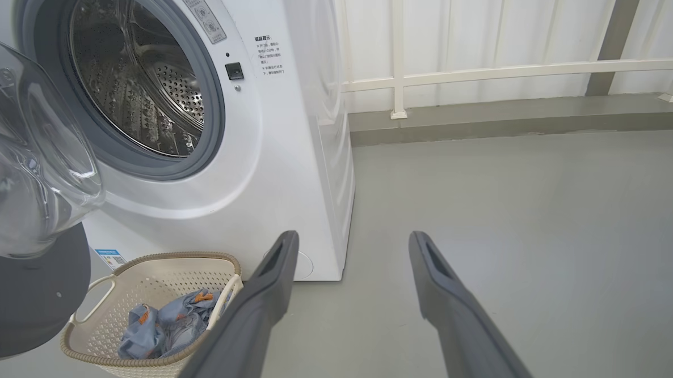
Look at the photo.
Prompt: the camera and the white railing seen at (x=492, y=69) less than 2 m apart? Answer in JSON.
Response: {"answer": true}

Prompt: At what distance from the camera does the basket seen at (x=152, y=263) appear? Give it in metres. Answer in JSON.
Response: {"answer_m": 0.593}

Prompt: Could you figure out which of pixel (x=329, y=262) and pixel (x=408, y=349) is farther away? Answer in JSON.
Response: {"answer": "pixel (x=329, y=262)"}

Prompt: Q: distance between the basket seen at (x=152, y=263) and the white railing seen at (x=492, y=69)? Give it in metres. Answer in JSON.
Response: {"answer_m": 1.203}

Prompt: How far into the scene is pixel (x=614, y=67), counting from the camera? Give it in metres. Answer in JSON.
Response: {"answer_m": 0.965}

Prompt: Work out how far pixel (x=255, y=69) is from the camera's viewpoint. Give it in metres. Answer in JSON.
Response: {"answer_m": 0.364}

Prompt: Could you estimate how far pixel (x=535, y=134) is from the camera? Give it in metres. Answer in JSON.
Response: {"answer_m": 1.060}

Prompt: Depth-wise, pixel (x=352, y=188) or pixel (x=582, y=127): which comes first? Answer in JSON.
Response: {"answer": "pixel (x=352, y=188)"}

